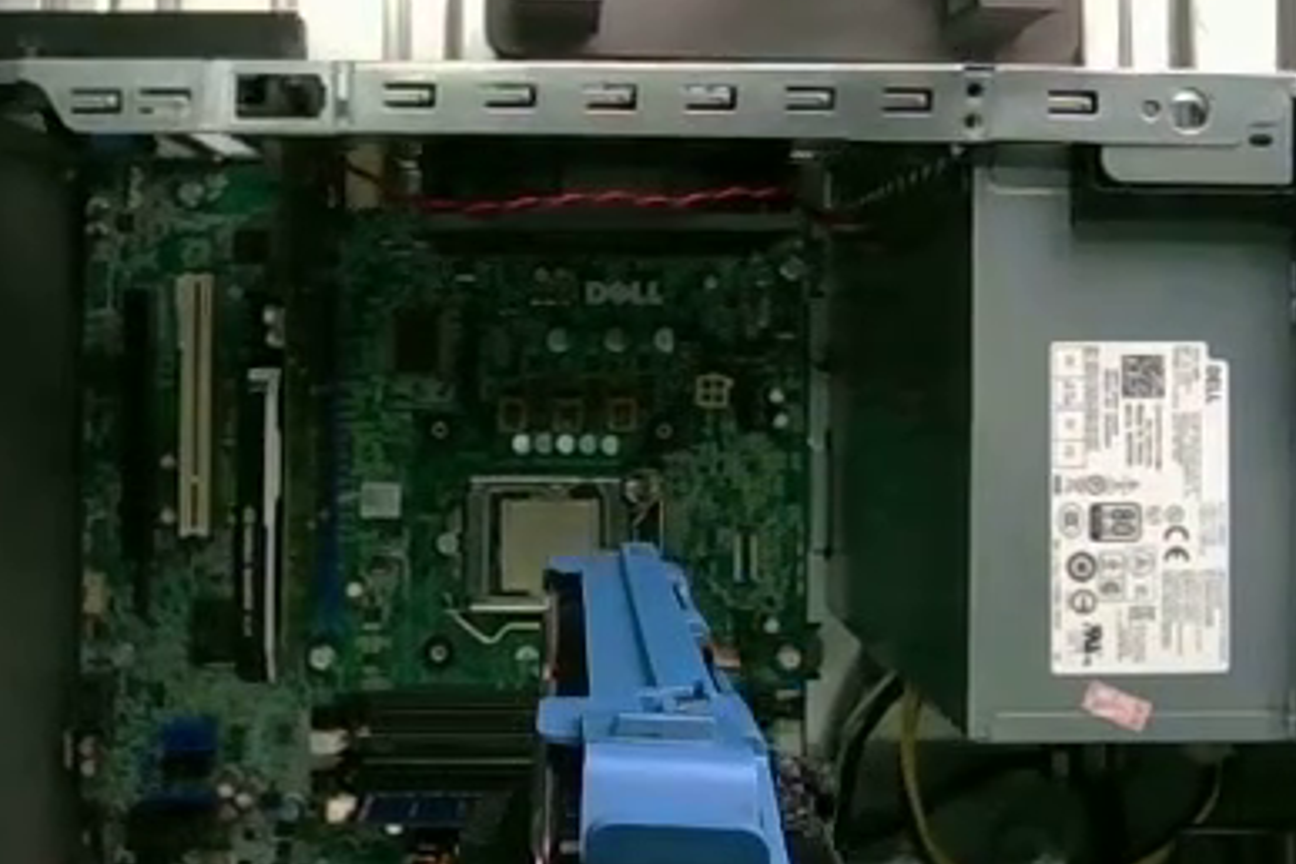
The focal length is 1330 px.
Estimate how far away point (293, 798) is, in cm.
43.8
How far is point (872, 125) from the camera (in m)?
0.29
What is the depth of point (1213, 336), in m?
0.31
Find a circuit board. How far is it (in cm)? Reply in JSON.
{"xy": [333, 500], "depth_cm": 43.6}
